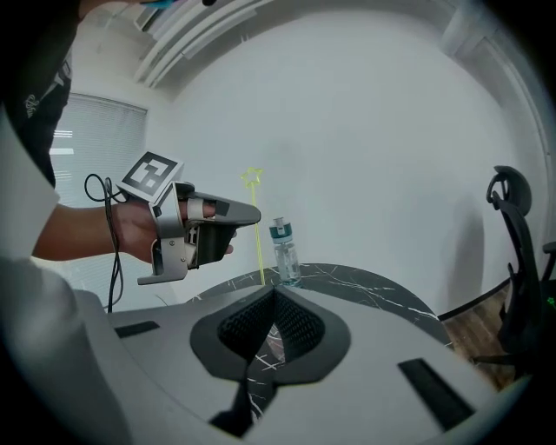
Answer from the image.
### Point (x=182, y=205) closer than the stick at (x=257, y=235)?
yes

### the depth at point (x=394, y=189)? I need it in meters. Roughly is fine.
0.52 meters or so.

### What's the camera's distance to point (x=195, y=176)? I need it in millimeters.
Point (x=195, y=176) sits about 838 millimeters away.

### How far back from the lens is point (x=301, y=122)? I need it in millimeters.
The depth is 620 millimeters.

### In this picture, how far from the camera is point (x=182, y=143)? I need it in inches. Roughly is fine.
Close to 34 inches.

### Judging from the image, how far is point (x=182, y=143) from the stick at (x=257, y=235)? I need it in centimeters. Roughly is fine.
Around 100 centimeters, point to point.

